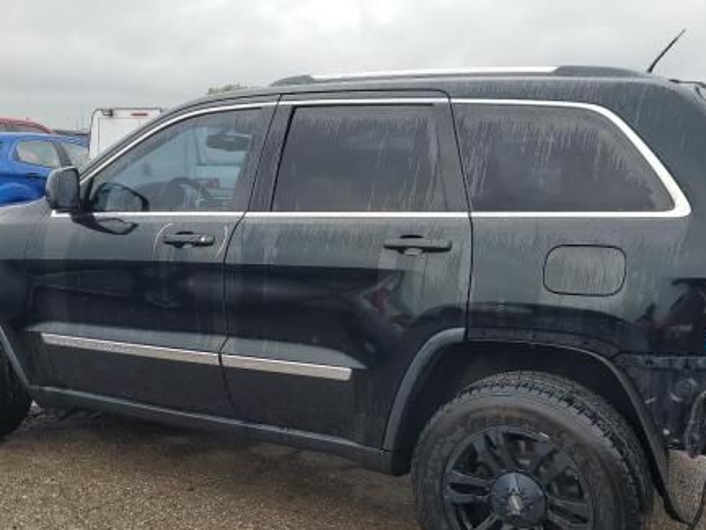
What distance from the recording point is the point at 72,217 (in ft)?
12.4

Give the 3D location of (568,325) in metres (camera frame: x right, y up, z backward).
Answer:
(0.68, -0.19, -2.61)

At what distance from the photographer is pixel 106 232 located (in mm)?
3658

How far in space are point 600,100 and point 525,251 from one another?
556 millimetres

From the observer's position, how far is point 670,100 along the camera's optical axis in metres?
2.65

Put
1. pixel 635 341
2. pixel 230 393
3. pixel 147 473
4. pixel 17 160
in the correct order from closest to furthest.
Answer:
pixel 635 341
pixel 230 393
pixel 147 473
pixel 17 160

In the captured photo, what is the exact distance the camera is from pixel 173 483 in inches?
150

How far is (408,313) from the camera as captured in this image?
9.42 ft

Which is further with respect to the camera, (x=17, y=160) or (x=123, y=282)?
(x=17, y=160)

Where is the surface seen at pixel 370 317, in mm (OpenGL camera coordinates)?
(64, -185, -2953)

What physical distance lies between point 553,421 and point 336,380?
828 millimetres

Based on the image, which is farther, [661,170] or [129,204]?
[129,204]

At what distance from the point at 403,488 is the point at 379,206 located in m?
1.45

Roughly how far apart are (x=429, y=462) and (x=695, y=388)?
0.90m

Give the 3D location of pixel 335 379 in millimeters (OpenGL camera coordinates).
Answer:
(-65, -417, -3048)

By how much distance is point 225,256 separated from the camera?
3289 mm

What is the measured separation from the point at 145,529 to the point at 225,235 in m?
1.22

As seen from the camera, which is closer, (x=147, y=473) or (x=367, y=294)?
(x=367, y=294)

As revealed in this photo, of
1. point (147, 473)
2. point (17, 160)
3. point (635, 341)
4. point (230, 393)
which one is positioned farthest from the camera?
point (17, 160)

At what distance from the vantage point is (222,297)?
3.30 meters

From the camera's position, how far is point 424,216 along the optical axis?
2.94 m

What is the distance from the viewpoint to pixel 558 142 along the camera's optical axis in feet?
9.16

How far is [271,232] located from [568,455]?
1378mm
